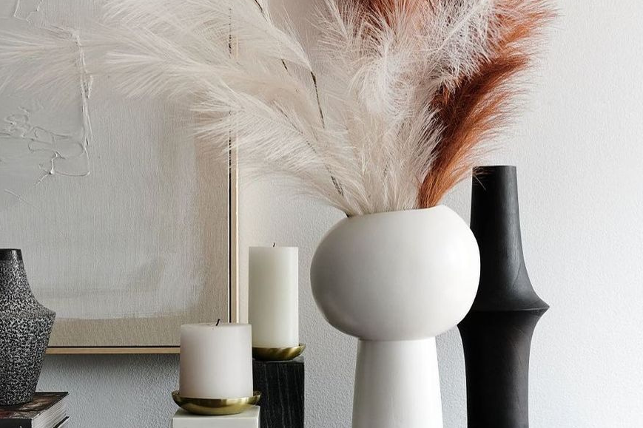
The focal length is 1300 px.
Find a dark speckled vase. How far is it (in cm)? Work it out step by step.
Location: (3, 332)
Edges: (3, 249), (3, 406)
Size in pixels = 406 - 249 = 157 px
Real size ≈ 22.3 cm
Depth = focal length × real size / size in pixels = 1300 × 22.3 / 157 = 184.6 cm
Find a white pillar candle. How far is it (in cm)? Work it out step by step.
Location: (274, 296)
Edges: (272, 246), (275, 347)
Size in pixels = √((275 - 272)² + (347 - 246)²) = 101 px
Real size ≈ 14.6 cm
Depth = focal length × real size / size in pixels = 1300 × 14.6 / 101 = 187.9 cm
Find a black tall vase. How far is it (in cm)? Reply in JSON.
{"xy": [498, 315], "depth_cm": 182.7}
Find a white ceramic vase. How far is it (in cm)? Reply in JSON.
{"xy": [396, 332], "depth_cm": 170.4}
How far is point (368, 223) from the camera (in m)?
1.700
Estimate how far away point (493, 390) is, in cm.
183.8
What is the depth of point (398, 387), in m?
1.716
